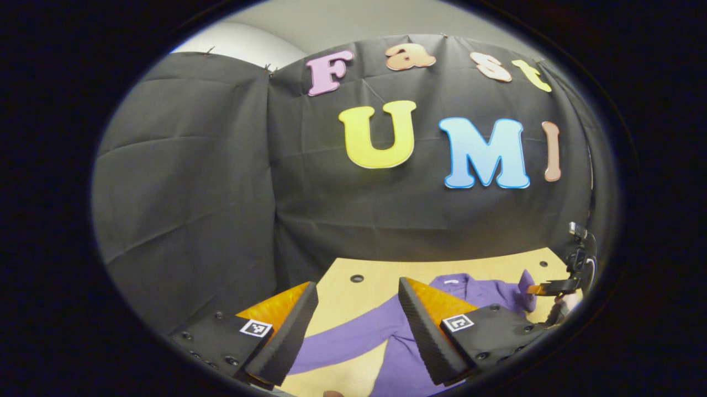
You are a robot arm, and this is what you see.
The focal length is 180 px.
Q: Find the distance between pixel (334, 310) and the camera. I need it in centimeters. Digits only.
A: 49.3
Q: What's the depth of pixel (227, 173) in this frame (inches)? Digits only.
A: 29.8
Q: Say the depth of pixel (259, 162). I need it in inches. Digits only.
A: 38.6
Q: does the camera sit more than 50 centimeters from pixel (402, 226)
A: Yes.
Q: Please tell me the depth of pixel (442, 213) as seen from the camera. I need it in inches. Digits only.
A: 27.9
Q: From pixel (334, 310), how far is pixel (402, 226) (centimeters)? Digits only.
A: 50.1
